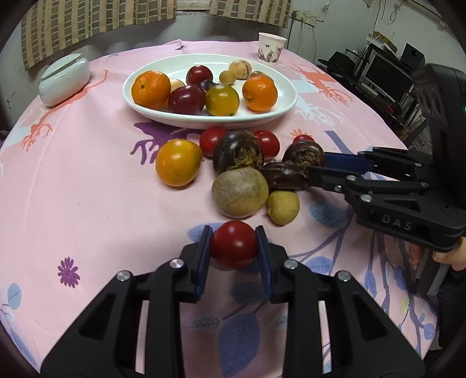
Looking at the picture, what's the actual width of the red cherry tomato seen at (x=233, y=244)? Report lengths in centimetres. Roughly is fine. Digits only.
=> 3
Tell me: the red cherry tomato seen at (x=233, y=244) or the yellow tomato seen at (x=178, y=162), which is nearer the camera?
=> red cherry tomato
